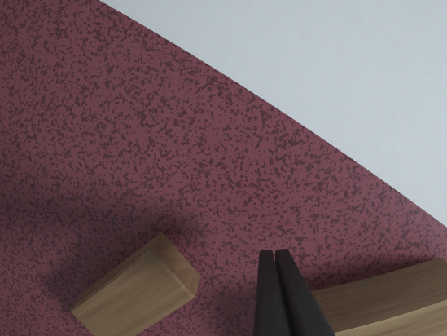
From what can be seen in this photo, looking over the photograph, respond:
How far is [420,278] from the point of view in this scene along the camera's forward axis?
0.518 feet

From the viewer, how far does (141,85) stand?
0.164 meters

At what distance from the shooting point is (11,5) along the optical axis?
0.160 meters

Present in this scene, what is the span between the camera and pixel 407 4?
0.496 ft

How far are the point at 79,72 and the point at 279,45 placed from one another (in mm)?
100

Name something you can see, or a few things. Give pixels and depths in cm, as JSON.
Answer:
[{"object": "block", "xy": [137, 293], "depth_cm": 15.6}]

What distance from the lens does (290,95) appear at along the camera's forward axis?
16.2 cm

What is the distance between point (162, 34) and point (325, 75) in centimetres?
8.1

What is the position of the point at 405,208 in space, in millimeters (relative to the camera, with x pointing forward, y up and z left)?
(168, -22, -94)

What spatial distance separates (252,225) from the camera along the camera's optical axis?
0.173 m

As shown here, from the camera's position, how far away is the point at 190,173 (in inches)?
6.70

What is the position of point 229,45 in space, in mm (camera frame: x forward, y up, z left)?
(160, 57, -2)

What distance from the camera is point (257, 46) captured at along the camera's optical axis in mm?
159
